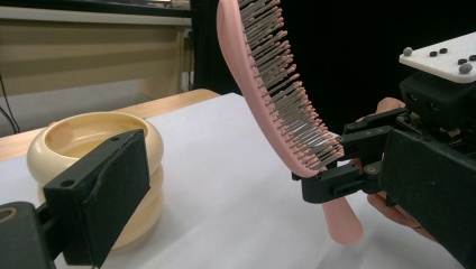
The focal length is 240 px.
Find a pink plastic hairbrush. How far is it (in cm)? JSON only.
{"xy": [307, 146], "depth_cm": 15.8}
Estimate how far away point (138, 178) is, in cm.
8.7
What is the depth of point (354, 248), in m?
0.26
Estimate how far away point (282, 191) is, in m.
0.33
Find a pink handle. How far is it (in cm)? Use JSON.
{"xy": [344, 225], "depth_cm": 21.0}
